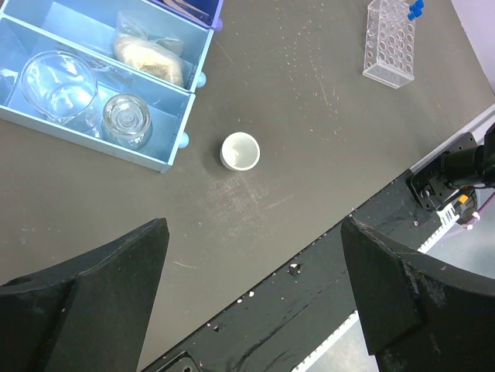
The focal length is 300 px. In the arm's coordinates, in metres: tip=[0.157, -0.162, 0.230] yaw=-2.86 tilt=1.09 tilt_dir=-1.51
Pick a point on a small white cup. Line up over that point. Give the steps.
Small white cup: pixel (240, 151)
Spot straight below the gripper: (182, 233)
Error right in the picture ≈ 0.064 m
Error up in the picture ≈ 0.100 m
Picture right, in the arm's axes = (cos(yaw), sin(yaw)) = (cos(-2.86), sin(-2.86)) = (-0.961, -0.278)
Picture up, in the arm's axes = (-sin(yaw), cos(yaw)) = (0.278, -0.961)
Move = error right × picture right + error up × picture up = 0.064 × (-0.961, -0.278) + 0.100 × (0.278, -0.961) = (-0.034, -0.114) m
New position = tip + move = (0.157, -0.162) + (-0.034, -0.114) = (0.123, -0.276) m
Distance to move = √((-0.034)² + (-0.114)²) = 0.119 m
Lined up to begin with (within 0.02 m)? 0.119 ≥ 0.02, so no
